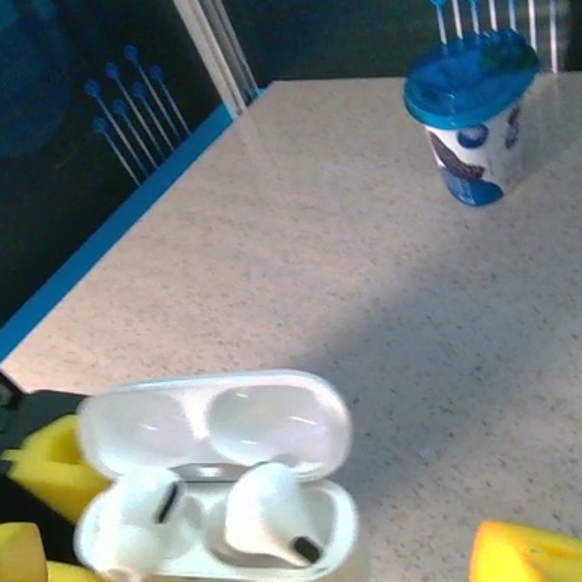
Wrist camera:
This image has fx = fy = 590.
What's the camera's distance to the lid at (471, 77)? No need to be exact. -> Roughly 44 cm
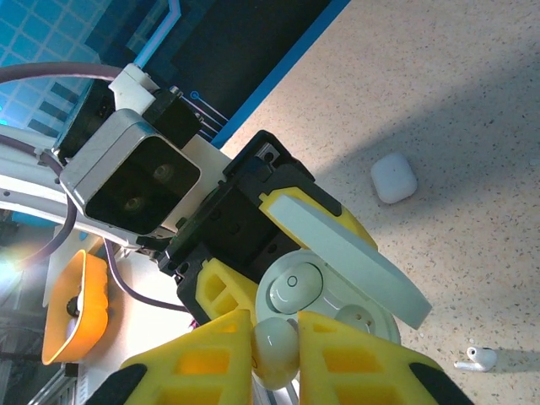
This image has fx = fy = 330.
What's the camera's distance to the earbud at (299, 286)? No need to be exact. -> Roughly 12 cm
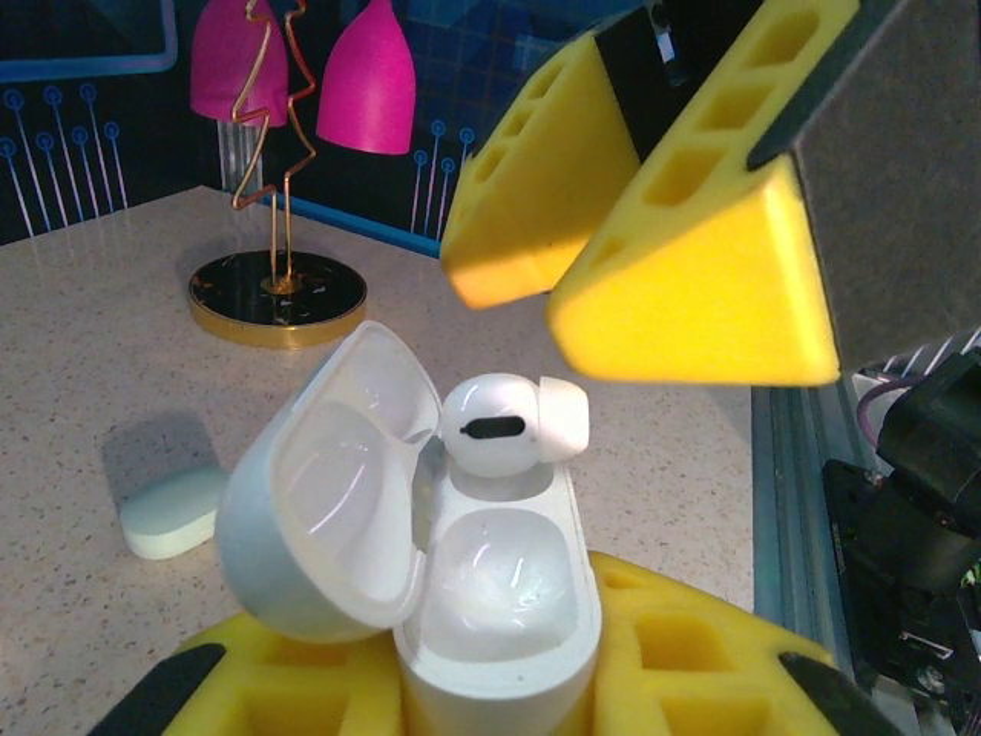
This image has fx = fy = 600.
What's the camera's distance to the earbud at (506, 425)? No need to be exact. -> Roughly 8 cm
